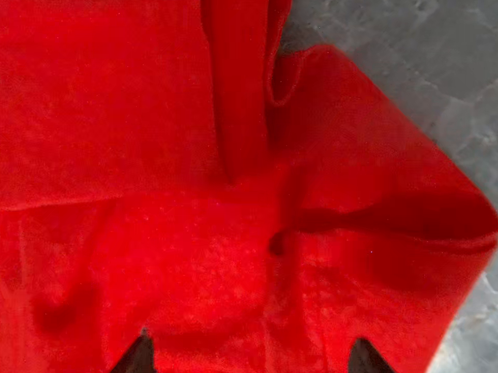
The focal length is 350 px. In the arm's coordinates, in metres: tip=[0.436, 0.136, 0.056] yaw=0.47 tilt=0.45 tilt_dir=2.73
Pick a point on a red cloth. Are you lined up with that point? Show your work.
Red cloth: at (65, 168)
Spot straight below the gripper: (280, 285)
Offset right in the image ≈ -0.082 m
Offset up in the image ≈ 0.040 m
Image right, in the arm's axes = (cos(yaw), sin(yaw)) = (cos(0.47), sin(0.47)) = (0.892, 0.453)
Image up, in the arm's axes = (-sin(yaw), cos(yaw)) = (-0.453, 0.892)
Move = offset right * image right + offset up * image up = -0.082 * (0.892, 0.453) + 0.040 * (-0.453, 0.892) = (-0.091, -0.001) m
Target = tip + move = (0.436, 0.136) + (-0.091, -0.001) = (0.345, 0.135) m
Length of the move = sqrt((-0.091)^2 + (-0.001)^2) = 0.091 m
Lined up (within 0.02 m)? 0.091 >= 0.02, so no
